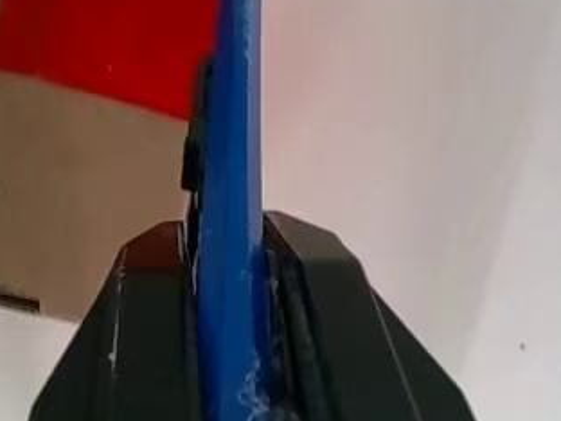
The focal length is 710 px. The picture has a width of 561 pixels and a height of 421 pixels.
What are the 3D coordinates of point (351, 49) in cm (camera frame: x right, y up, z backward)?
(1.9, 4.4, -19.4)

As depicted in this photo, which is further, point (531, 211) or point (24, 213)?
point (531, 211)

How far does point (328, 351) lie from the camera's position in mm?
66

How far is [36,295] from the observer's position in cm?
13.9

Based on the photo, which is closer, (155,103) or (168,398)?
(168,398)

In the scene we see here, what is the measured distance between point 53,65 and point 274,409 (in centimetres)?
9.3

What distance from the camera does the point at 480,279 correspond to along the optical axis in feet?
0.671

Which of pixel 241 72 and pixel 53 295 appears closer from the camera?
pixel 241 72

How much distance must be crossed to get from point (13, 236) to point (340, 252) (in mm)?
83

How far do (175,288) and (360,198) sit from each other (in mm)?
133

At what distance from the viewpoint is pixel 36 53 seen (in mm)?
133

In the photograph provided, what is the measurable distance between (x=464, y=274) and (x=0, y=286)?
0.412 feet

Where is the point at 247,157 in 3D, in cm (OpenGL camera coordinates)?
(-0.4, 0.6, -8.2)

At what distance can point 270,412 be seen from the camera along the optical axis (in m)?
0.065

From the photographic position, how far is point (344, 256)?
78 millimetres

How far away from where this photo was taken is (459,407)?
6.6 cm

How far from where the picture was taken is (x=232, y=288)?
7.1cm

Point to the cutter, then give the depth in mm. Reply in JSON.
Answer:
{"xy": [236, 107], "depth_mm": 86}
